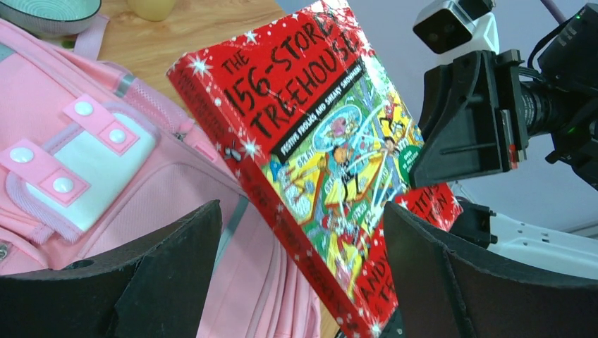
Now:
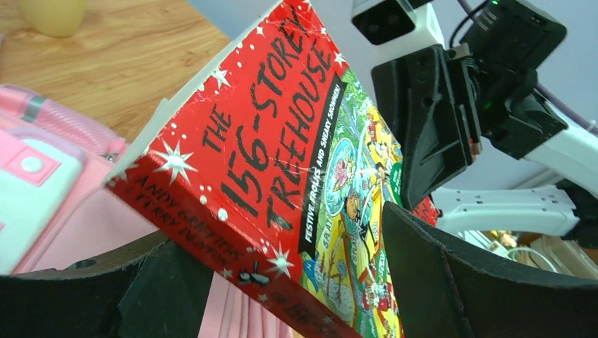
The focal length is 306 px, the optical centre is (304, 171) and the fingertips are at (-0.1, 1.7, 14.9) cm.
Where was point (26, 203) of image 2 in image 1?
[108, 169]
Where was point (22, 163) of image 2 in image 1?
[110, 133]
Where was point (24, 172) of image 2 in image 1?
[110, 142]
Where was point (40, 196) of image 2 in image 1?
[120, 165]
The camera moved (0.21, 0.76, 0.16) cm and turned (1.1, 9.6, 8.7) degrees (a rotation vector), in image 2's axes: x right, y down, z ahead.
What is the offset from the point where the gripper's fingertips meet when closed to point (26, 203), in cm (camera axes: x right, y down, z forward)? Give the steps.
Match in image 1: (108, 169)
Lens distortion: small
With the camera's turn undone = (108, 169) rotated by (-1.1, -9.6, -8.7) degrees = (29, 213)
Parallax in y = 213 - 203 = 10 px
Pixels from centre = 213 - 171 = 42 px
Depth = (focal length × move down - pixels from centre × move ahead) / parallax = (306 × 0.76 - 42 × 0.16) / 10 = (232.56 - 6.72) / 10 = 225.84 / 10 = 22.6 cm
Right of the camera ≈ -20.9 cm
Down from the camera ≈ 2.4 cm
Offset = (right, down, depth) - fingertips = (-20.9, 2.4, 22.6) - (-0.1, 1.7, 14.9) = (-20.8, 0.7, 7.7) cm
Would closing now pinch that exact spot? no
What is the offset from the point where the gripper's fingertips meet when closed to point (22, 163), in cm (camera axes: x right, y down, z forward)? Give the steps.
Match in image 1: (110, 133)
Lens distortion: small
With the camera's turn undone = (110, 133) rotated by (-1.1, -9.6, -8.7) degrees = (25, 172)
Parallax in y = 172 - 163 = 9 px, too small to triangulate
Depth by eye ≈ 23.4 cm
Right of the camera ≈ -21.9 cm
Down from the camera ≈ -0.7 cm
Offset = (right, down, depth) - fingertips = (-21.9, -0.7, 23.4) - (-0.1, 1.7, 14.9) = (-21.8, -2.4, 8.5) cm
Would closing now pinch that exact spot? no
